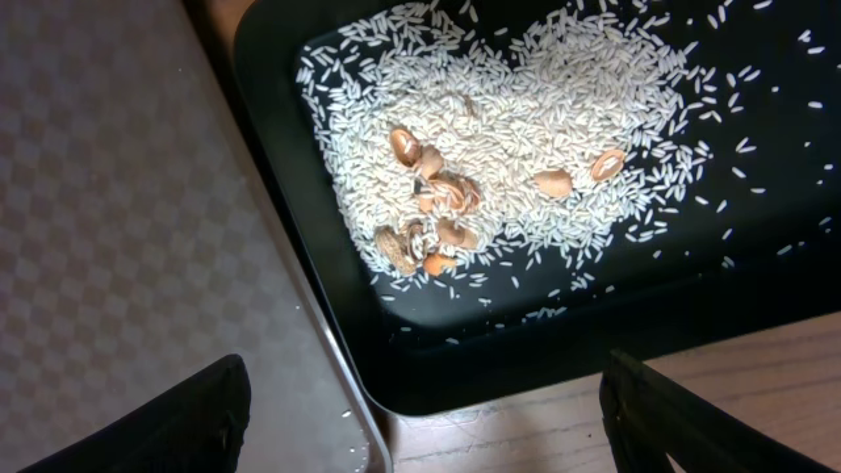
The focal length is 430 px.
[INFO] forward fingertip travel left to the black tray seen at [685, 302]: 10.4 cm
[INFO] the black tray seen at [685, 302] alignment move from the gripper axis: Right by 13.1 cm, down by 4.5 cm
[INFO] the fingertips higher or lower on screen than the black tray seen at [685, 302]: Lower
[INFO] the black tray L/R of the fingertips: Right
